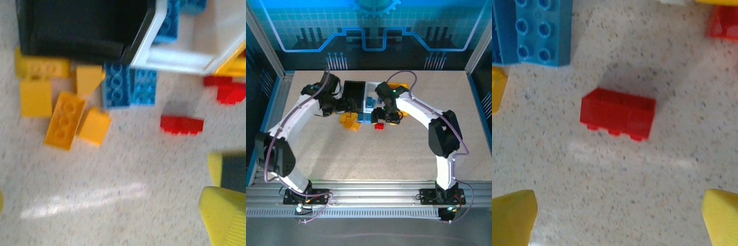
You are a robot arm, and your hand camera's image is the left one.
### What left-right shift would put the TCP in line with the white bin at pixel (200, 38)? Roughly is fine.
Right 14 centimetres.

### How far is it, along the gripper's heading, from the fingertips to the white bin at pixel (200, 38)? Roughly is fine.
23 centimetres.

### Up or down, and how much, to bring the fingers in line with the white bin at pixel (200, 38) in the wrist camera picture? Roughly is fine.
Up 5 centimetres.

